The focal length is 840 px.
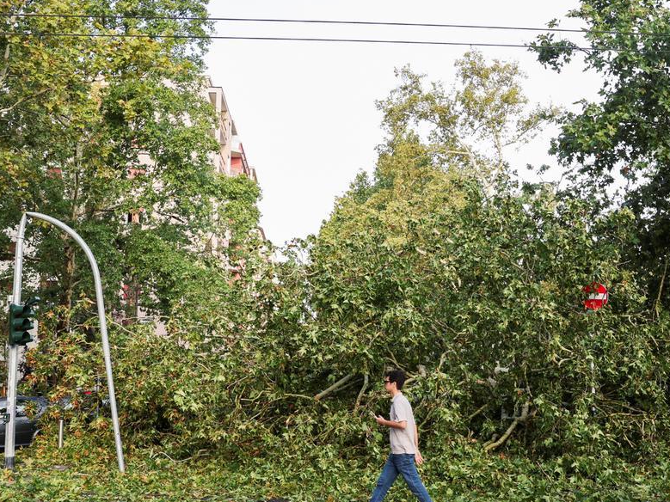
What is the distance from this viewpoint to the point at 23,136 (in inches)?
1080

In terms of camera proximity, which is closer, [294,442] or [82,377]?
[294,442]

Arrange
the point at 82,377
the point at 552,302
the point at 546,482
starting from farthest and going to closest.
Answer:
1. the point at 82,377
2. the point at 552,302
3. the point at 546,482

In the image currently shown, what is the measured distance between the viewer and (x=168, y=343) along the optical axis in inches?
679

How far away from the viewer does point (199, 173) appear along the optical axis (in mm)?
30335

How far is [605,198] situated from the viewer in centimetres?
1959

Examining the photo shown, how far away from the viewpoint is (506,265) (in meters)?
15.7

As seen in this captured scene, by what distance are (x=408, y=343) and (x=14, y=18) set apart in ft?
44.4

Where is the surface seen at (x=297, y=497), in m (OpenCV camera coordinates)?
(-0.55, 3.58, 12.14)

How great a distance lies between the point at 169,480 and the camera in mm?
14019

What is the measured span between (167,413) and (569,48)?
11938 mm

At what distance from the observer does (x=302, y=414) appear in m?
14.6

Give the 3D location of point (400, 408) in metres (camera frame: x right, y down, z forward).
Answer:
(0.76, 1.84, 9.73)

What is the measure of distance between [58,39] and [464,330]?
13.3 meters

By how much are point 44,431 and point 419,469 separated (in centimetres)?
949

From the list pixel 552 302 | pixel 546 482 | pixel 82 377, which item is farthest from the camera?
pixel 82 377

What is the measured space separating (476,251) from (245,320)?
4542mm

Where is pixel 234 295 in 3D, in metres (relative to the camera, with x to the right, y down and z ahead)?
(-1.96, 0.86, 16.39)

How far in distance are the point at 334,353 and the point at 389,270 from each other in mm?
1816

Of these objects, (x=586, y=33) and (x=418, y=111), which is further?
(x=418, y=111)

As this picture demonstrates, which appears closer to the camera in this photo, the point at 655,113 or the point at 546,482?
the point at 546,482

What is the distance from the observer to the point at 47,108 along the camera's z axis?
72.1ft

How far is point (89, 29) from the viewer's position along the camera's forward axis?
23.0 m
